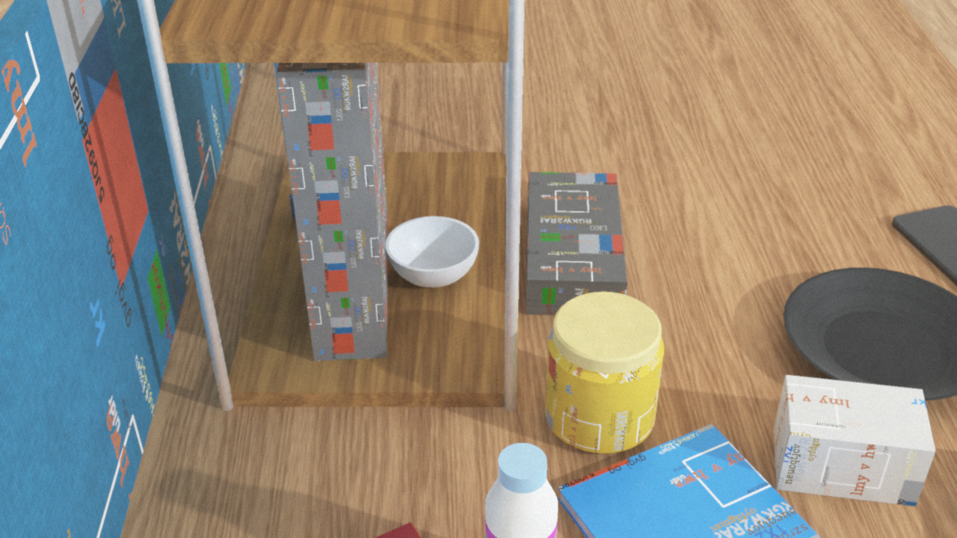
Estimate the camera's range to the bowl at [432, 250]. 103.2 cm
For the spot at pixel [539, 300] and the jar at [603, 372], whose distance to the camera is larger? the spot at pixel [539, 300]
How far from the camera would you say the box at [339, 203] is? 82.8 cm
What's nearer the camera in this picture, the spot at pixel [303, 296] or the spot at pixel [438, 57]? the spot at pixel [438, 57]
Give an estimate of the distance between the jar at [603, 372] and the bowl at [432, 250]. 27.8 cm
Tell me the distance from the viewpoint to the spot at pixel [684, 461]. 83.7 cm
